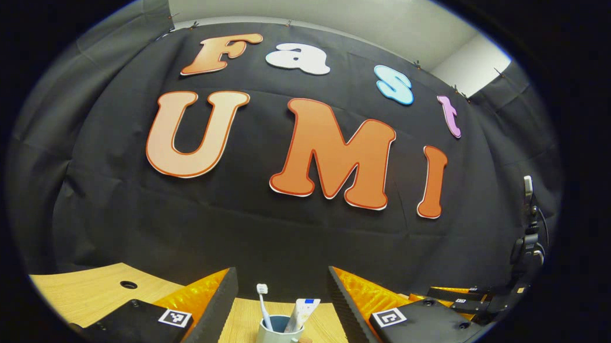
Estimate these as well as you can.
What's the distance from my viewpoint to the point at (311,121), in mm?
523 millimetres
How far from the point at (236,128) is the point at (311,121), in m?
0.21 metres
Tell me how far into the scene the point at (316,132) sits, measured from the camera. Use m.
0.52 metres
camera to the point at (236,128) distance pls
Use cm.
47 centimetres
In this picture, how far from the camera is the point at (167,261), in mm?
374 millimetres
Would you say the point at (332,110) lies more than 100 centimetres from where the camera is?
no
